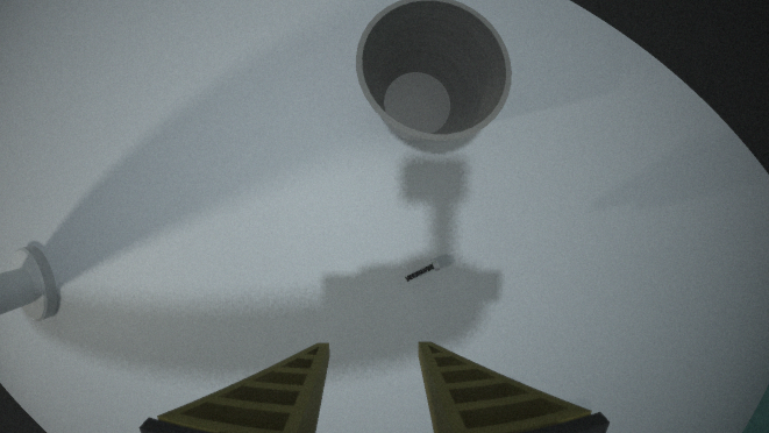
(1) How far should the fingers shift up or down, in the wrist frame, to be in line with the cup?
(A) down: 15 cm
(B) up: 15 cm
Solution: B
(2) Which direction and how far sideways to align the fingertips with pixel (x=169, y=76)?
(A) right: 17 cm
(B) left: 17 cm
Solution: B
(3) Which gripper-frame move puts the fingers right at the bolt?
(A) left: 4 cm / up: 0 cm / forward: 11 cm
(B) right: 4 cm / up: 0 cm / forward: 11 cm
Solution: B
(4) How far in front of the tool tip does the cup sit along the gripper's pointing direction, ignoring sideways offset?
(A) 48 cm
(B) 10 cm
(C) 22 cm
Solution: B
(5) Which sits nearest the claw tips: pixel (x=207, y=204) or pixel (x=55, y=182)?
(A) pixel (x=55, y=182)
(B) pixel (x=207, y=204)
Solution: B
